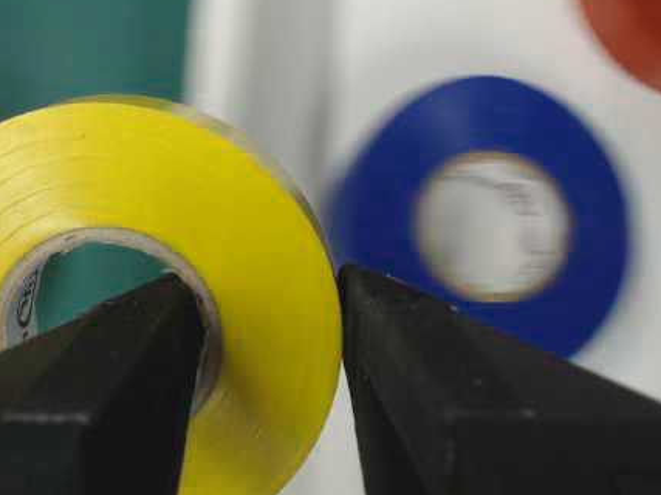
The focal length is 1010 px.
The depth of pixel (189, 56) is 0.25 meters.
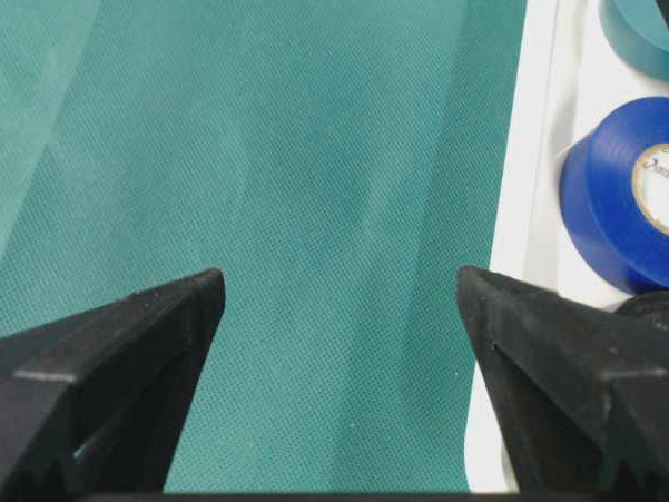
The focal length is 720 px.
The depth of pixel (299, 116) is 0.26 meters.
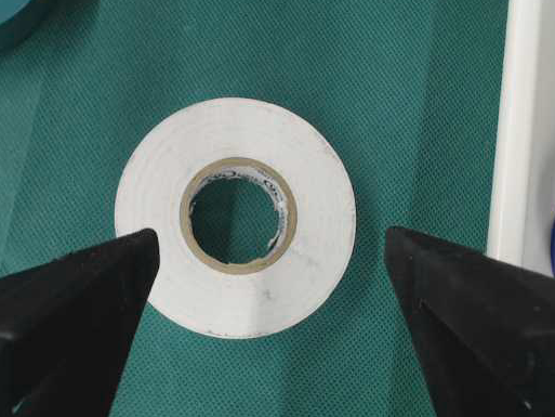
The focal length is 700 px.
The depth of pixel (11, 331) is 0.09 meters.
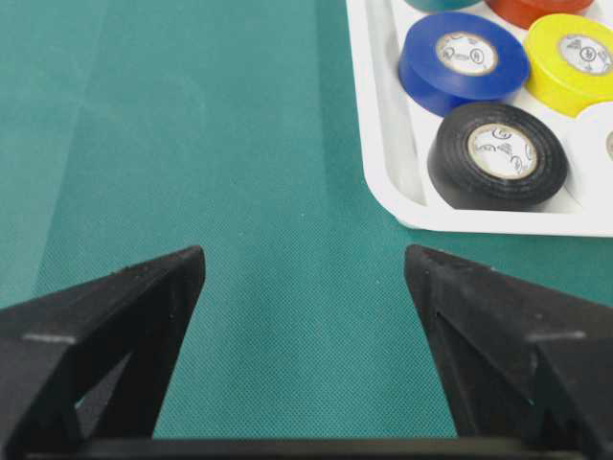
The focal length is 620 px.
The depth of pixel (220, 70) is 0.37 meters.
